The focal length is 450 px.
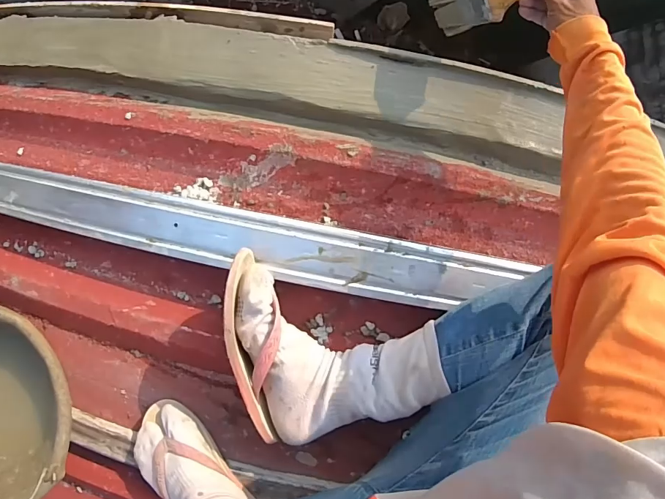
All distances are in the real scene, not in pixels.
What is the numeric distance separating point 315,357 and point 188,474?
0.710ft

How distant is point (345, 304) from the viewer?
570 millimetres

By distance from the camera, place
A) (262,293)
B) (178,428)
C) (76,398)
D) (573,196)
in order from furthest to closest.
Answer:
1. (76,398)
2. (178,428)
3. (262,293)
4. (573,196)

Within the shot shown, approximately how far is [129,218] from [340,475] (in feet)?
1.446

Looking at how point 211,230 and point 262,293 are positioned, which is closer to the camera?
point 262,293

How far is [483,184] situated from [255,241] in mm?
289

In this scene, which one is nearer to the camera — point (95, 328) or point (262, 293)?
point (262, 293)

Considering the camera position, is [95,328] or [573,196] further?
[95,328]

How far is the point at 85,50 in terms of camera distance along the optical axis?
21.27 inches

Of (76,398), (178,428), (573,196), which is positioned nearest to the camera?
(573,196)

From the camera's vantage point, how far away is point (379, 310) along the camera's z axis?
0.566 meters

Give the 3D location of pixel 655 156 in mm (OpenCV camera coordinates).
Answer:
(266, -72, 294)

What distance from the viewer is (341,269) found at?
52.6 cm

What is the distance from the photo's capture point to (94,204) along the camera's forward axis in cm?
52.2

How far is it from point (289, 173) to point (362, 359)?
24.1 centimetres

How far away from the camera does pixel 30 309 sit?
56.0 cm

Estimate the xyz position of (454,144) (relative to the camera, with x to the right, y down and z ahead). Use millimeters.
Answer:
(159, -135, 557)

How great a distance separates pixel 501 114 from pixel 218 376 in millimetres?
507

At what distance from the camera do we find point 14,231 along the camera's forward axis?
0.568 metres

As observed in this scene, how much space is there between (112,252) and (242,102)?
27.1 centimetres

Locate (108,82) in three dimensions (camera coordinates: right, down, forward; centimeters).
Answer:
(-32.7, -23.9, 56.1)

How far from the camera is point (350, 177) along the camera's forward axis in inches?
21.50

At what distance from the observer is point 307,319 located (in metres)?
0.569
